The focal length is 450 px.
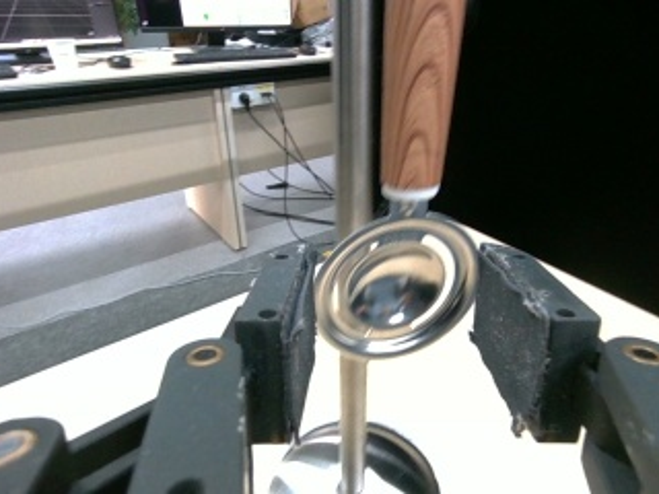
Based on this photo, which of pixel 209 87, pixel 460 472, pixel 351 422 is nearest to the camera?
pixel 351 422

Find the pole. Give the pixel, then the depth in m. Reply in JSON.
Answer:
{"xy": [355, 155], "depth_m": 0.199}

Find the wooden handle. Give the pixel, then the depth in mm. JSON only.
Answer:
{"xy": [421, 93], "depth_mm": 125}

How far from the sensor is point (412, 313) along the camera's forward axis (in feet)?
0.387

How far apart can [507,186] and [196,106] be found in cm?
100.9

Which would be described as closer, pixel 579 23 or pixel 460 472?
pixel 460 472

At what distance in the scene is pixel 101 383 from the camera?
445 mm

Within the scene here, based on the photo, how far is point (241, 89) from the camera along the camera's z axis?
1.514m

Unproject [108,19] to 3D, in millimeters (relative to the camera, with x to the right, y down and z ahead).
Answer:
(-762, -788, 1593)

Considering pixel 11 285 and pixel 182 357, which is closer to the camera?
pixel 182 357

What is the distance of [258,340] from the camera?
74mm

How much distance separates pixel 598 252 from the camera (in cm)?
97.5

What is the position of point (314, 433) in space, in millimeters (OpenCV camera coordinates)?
(-12, 157, 377)

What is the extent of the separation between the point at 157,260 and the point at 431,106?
181.6 centimetres

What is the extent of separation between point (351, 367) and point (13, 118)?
1381mm

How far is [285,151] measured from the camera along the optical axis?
1.710 m

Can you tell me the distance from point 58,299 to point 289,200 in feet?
3.407

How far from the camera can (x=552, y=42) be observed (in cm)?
93.9

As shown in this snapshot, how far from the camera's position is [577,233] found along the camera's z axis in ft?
3.296
